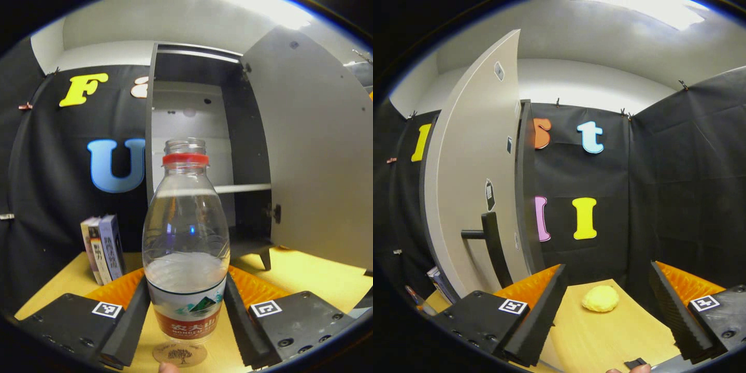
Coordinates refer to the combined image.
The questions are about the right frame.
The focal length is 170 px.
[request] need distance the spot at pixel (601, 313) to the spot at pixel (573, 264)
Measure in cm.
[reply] roughly 52.2 cm
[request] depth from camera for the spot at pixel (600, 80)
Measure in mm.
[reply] 1253 mm from the camera.
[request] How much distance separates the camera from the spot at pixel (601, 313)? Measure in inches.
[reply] Roughly 20.5 in.
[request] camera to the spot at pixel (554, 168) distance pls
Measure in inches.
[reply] About 40.9 in.
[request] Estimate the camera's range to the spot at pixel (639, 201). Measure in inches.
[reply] I'd say 39.9 in.
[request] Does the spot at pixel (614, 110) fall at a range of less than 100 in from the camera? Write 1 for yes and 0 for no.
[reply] 1
